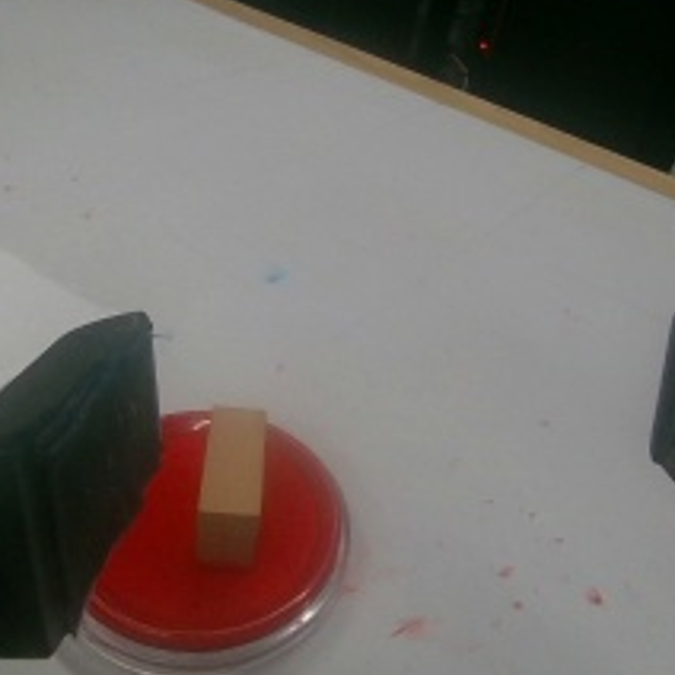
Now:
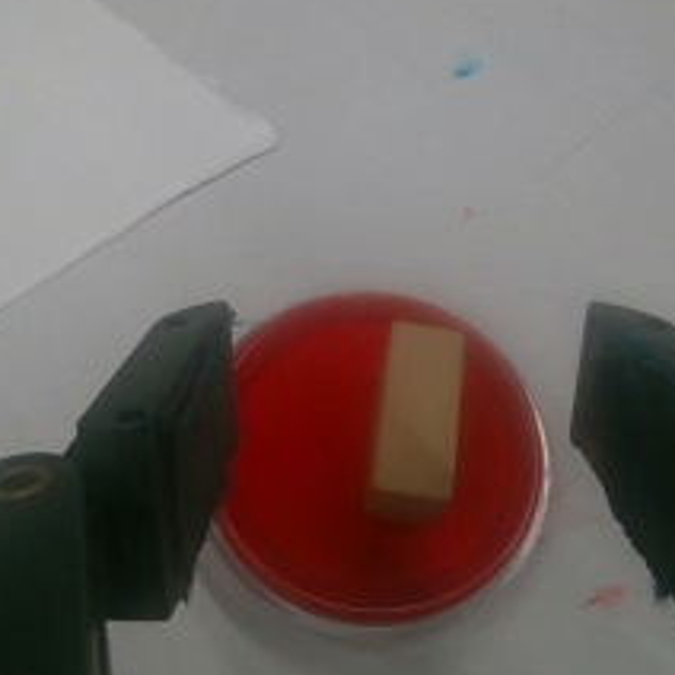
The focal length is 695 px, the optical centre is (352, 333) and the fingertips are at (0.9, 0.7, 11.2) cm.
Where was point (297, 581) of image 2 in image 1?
[145, 619]
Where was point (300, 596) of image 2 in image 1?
[147, 634]
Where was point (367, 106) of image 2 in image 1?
[199, 302]
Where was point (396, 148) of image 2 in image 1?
[222, 327]
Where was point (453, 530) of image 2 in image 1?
[272, 571]
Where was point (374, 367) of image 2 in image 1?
[200, 451]
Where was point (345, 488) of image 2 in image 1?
[180, 547]
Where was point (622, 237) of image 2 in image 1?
[397, 376]
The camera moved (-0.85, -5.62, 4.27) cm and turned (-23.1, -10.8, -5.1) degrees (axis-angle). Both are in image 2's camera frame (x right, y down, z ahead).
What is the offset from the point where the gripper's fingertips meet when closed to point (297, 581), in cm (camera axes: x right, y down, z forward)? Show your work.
In image 1: (145, 619)
Lens distortion: small
Without the rotation = (145, 619) rotated by (23.1, 10.8, 5.1) degrees = (282, 307)
Disparity in y = 307 − 581 = -274 px
Pixels from centre = 307 − 333 = -26 px
Depth = (focal length × move down − pixels from centre × move ahead) ÷ disparity = (695 × (-5.62) − (-26) × 4.27) ÷ (-274) = (-3905.9 − (-111.02)) ÷ (-274) = -3794.88 ÷ (-274) = 13.8 cm
Right of the camera = (x − centre x) × depth ÷ focal length = (297 − 352) × 13.8 ÷ 695 = -1.1 cm
Down from the camera = (y − centre y) × depth ÷ focal length = (581 − 333) × 13.8 ÷ 695 = 4.9 cm
From the fingertips = (right, down, depth) − fingertips = (-1.1, 4.9, 13.8) − (0.9, 0.7, 11.2) = (-2.0, 4.2, 2.6) cm
Is that point where the fingertips would close? no
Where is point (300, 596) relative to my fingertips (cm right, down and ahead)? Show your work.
In image 1: (147, 634)
Lens distortion: small
Without the rotation = (147, 634) rotated by (23.1, 10.8, 5.1) degrees = (284, 320)
Disparity in y = 320 − 596 = -276 px
Pixels from centre = 320 − 333 = -13 px
Depth = (focal length × move down − pixels from centre × move ahead) ÷ disparity = (695 × (-5.62) − (-13) × 4.27) ÷ (-276) = (-3905.9 − (-55.51)) ÷ (-276) = -3850.39 ÷ (-276) = 14.0 cm
Right of the camera = (x − centre x) × depth ÷ focal length = (300 − 352) × 14.0 ÷ 695 = -1.0 cm
Down from the camera = (y − centre y) × depth ÷ focal length = (596 − 333) × 14.0 ÷ 695 = 5.3 cm
From the fingertips = (right, down, depth) − fingertips = (-1.0, 5.3, 14.0) − (0.9, 0.7, 11.2) = (-1.9, 4.6, 2.8) cm
Is that point where the fingertips would close? no
